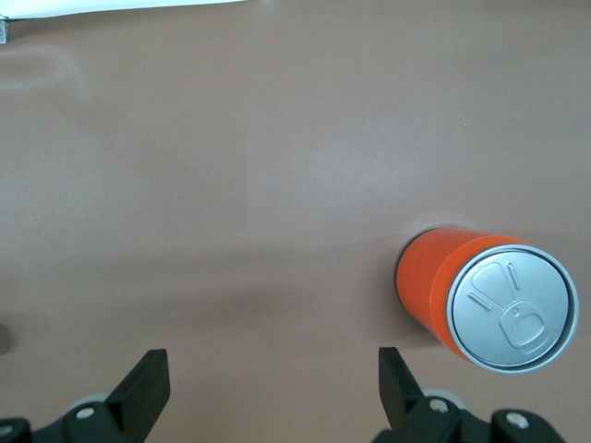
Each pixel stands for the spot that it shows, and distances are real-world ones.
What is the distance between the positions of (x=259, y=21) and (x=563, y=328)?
658mm

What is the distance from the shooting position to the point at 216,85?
63.0 centimetres

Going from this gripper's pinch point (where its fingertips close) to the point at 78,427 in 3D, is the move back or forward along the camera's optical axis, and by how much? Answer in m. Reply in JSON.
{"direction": "back", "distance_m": 0.066}

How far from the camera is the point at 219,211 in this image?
64.2 cm

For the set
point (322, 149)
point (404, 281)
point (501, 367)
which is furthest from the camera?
point (322, 149)

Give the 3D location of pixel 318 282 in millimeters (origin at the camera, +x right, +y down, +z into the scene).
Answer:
(37, 108, 647)

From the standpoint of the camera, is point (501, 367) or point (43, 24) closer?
point (501, 367)

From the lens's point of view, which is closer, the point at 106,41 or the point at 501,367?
the point at 501,367

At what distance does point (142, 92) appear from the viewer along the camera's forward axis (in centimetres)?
63.2

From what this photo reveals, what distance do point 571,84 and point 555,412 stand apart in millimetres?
596

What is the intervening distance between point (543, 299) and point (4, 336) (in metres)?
0.884

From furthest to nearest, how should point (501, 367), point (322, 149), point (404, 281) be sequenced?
1. point (322, 149)
2. point (404, 281)
3. point (501, 367)

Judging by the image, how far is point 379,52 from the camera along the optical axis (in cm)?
62.5

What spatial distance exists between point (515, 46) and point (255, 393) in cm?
77.9

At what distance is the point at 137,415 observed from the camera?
0.120 meters

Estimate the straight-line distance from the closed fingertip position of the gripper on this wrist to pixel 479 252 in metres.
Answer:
0.370

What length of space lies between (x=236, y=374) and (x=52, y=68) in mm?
644

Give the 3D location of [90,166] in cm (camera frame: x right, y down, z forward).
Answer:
(-37.4, -10.2, 63.9)

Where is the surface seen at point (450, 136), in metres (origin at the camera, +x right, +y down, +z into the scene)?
(0.270, -0.154, 0.631)

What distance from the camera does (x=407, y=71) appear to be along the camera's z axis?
24.65 inches

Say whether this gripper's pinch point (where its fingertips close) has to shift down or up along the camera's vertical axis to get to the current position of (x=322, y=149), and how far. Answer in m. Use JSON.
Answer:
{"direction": "up", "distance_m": 0.189}

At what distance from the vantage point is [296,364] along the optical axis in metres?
0.656

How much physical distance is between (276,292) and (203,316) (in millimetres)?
141

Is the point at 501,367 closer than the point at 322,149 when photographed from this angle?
Yes

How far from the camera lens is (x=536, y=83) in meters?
0.625

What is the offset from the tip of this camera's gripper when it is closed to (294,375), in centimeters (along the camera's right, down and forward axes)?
(0.4, 22.1, 49.3)

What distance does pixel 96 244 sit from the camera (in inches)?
25.45
